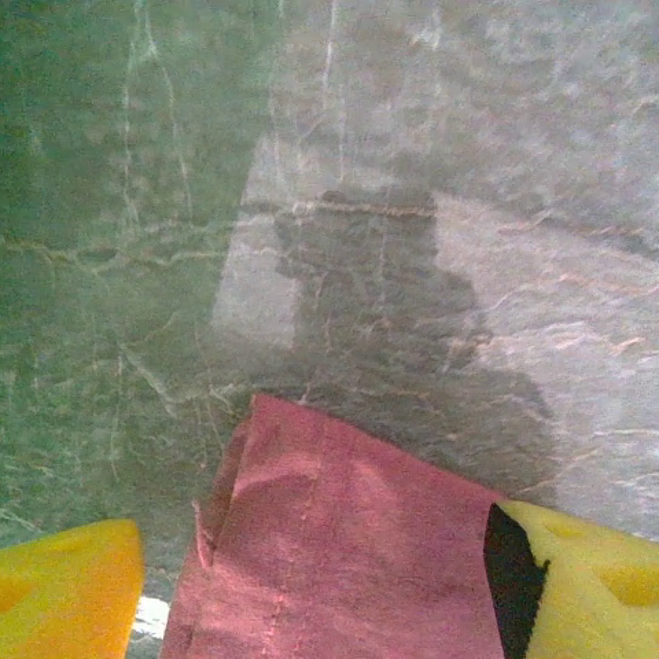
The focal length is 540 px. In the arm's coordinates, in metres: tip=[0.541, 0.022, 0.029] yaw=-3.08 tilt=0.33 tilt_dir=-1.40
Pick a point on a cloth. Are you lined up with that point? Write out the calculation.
Cloth: pixel (337, 548)
Spot straight below the gripper: (313, 509)
Error right in the image ≈ 0.004 m
Error up in the image ≈ -0.008 m
Image right, in the arm's axes = (cos(yaw), sin(yaw)) = (cos(-3.08), sin(-3.08)) = (-0.998, -0.062)
Image up, in the arm's axes = (-sin(yaw), cos(yaw)) = (0.062, -0.998)
Move = error right · image right + error up · image up = 0.004 · (-0.998, -0.062) + (-0.008) · (0.062, -0.998) = (-0.004, 0.008) m
New position = tip + move = (0.541, 0.022) + (-0.004, 0.008) = (0.537, 0.030) m
Length of the move = √((-0.004)² + 0.008²) = 0.009 m
Lined up (within 0.02 m)? 0.009 < 0.02, so yes
